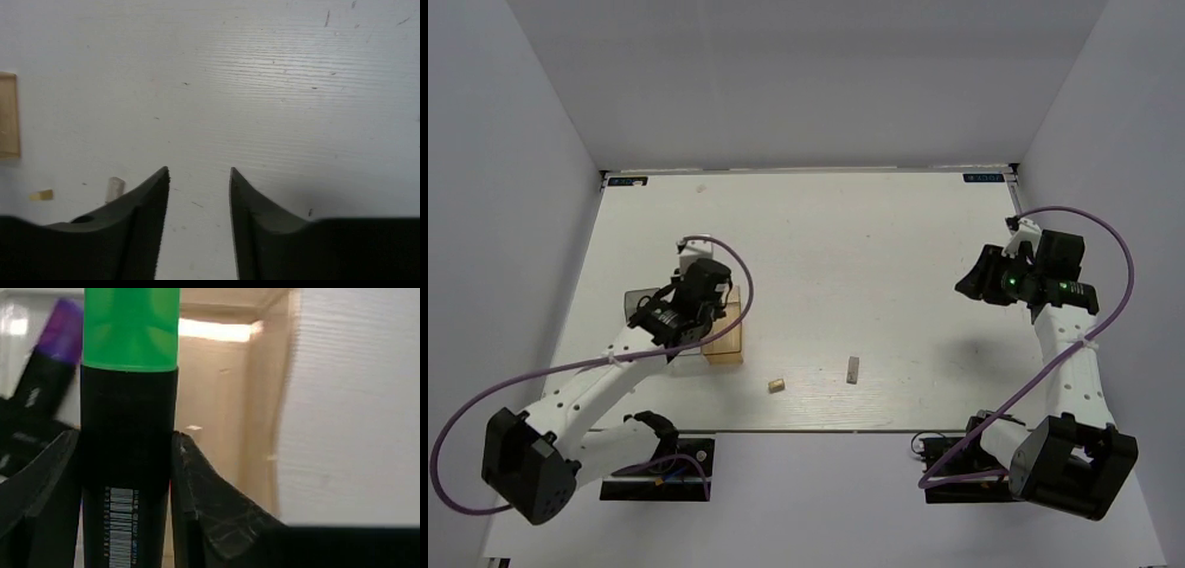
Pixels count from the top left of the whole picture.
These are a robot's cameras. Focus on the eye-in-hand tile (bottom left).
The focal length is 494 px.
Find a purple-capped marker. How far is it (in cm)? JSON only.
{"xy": [54, 336], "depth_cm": 27.1}
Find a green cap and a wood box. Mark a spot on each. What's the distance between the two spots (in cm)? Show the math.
Green cap: at (131, 309), depth ≈ 12.5 cm
Wood box: at (256, 372), depth ≈ 28.1 cm
Difference across the image ≈ 6.8 cm
Depth difference = 28.1 − 12.5 = 15.6 cm
Total distance = √(difference across the image² + depth difference²) = √(6.8² + 15.6²) = 17.0 cm
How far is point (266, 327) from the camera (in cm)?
28.1
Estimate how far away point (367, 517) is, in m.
0.276
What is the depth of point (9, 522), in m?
0.081
